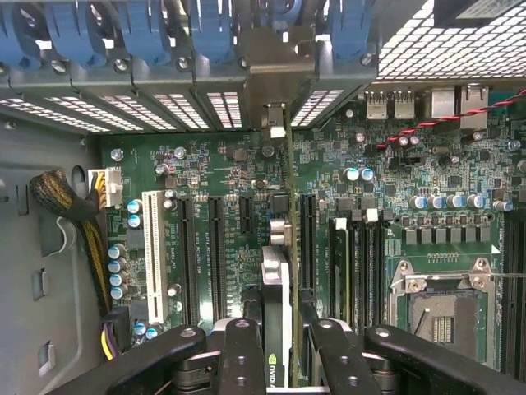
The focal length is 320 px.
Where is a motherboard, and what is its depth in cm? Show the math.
Location: (399, 221)
Endpoints: (107, 211), (503, 239)
Size in pixels = sqrt((503 - 107)**2 + (239 - 211)**2) = 397 px
True size ~ 27.4 cm
Distance from the camera = focal length * true size / size in pixels = 320 * 27.4 / 397 = 22.1 cm
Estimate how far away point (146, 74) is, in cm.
10.6
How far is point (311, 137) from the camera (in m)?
0.22
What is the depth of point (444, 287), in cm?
22.4
